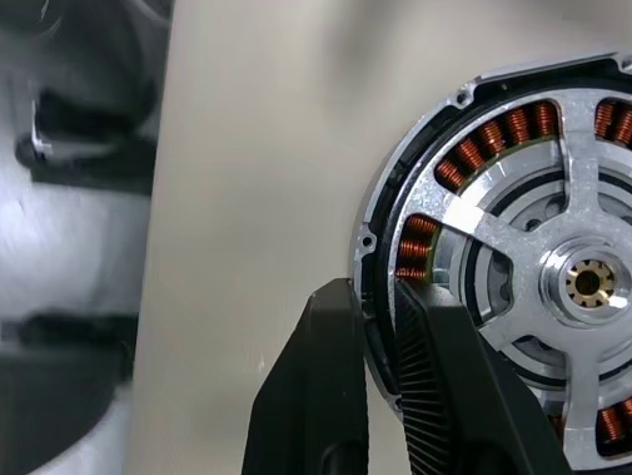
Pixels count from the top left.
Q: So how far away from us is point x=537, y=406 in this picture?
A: Roughly 2.5 in.
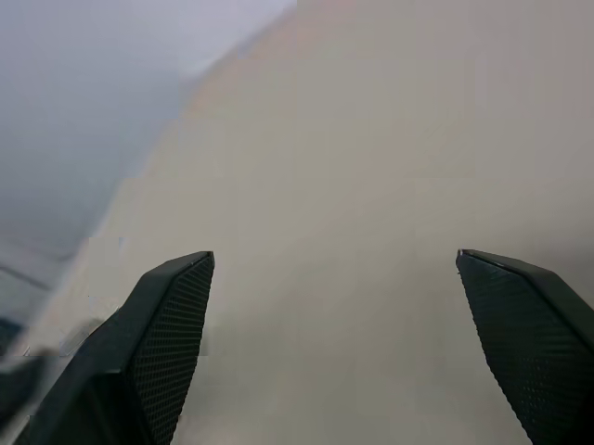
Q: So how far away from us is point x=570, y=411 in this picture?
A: Roughly 2.4 in.
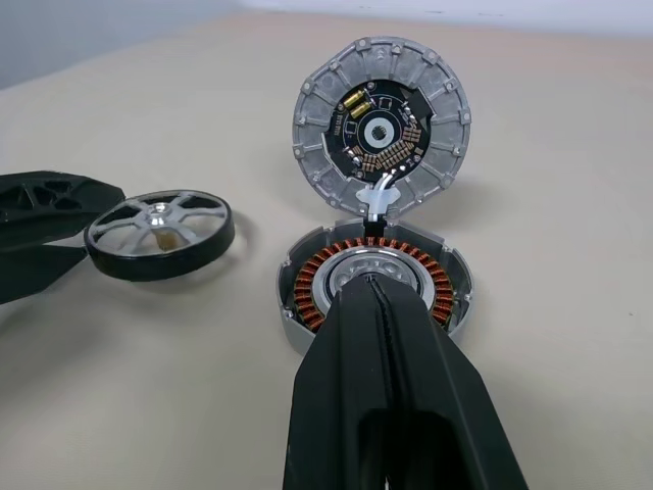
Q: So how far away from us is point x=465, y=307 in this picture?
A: Roughly 6.9 in.
